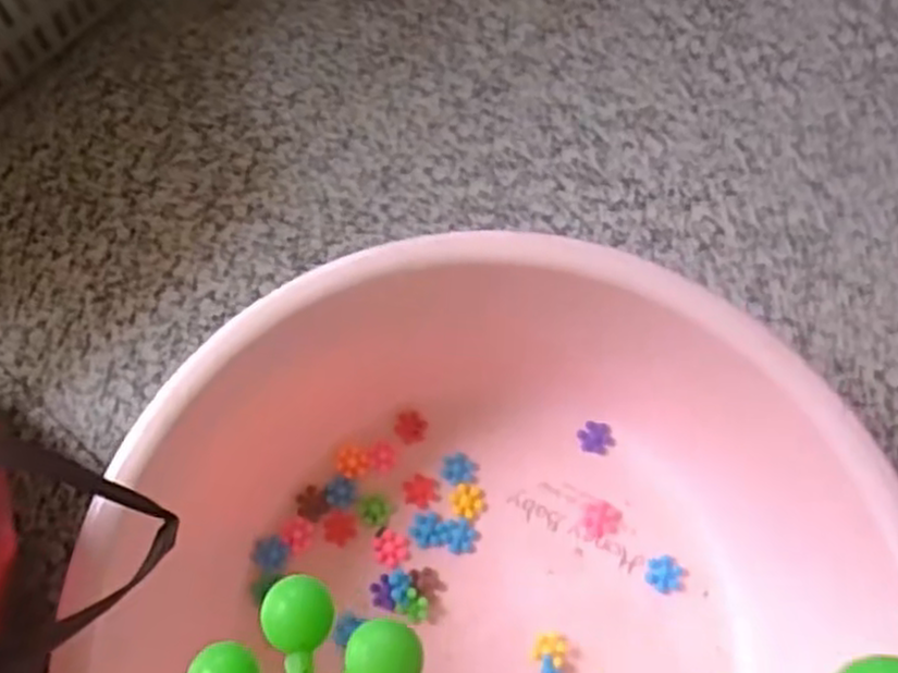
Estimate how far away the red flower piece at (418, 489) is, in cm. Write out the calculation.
Edge pixels: (401, 489), (438, 489)
Real span ≈ 2.9 cm
Span in the image = 438 - 401 = 37 px
Focal length ≈ 820 px
Depth = focal length × real span / span in the image = 820 × 2.9 / 37 = 64.3 cm
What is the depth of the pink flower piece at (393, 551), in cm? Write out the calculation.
Edge pixels: (388, 527), (388, 569)
Real span ≈ 3.2 cm
Span in the image = 569 - 527 = 42 px
Depth = focal length × real span / span in the image = 820 × 3.2 / 42 = 62.5 cm
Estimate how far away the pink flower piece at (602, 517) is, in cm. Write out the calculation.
Edge pixels: (581, 520), (622, 519)
Real span ≈ 3.2 cm
Span in the image = √((622 - 581)² + (520 - 519)²) = 41 px
Depth = focal length × real span / span in the image = 820 × 3.2 / 41 = 64.0 cm
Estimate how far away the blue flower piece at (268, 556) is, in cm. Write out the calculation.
Edge pixels: (270, 534), (270, 572)
Real span ≈ 2.8 cm
Span in the image = 572 - 534 = 38 px
Depth = focal length × real span / span in the image = 820 × 2.8 / 38 = 60.4 cm
